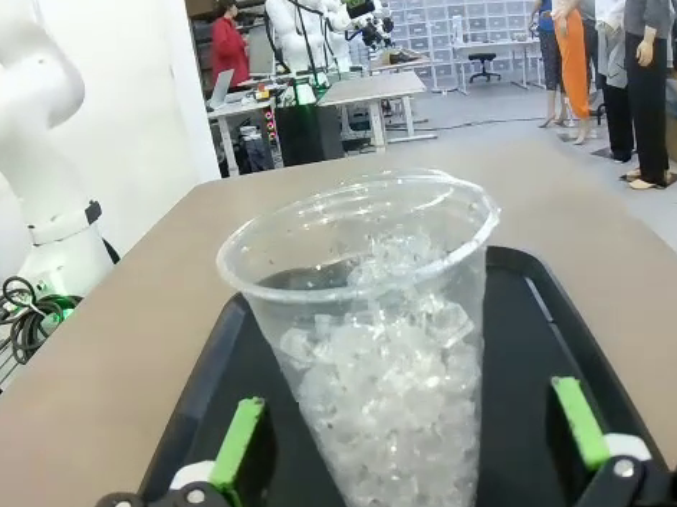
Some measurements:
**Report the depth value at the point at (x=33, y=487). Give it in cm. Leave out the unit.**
26.2

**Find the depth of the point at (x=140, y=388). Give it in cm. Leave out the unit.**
34.6

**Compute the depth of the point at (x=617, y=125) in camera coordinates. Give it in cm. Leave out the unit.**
318.1

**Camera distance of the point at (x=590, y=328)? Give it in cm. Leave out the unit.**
28.9

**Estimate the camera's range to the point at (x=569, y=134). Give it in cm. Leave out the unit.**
404.8

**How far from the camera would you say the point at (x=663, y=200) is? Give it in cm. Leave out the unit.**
262.1

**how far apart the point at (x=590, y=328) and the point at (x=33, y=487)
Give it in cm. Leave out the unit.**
35.3

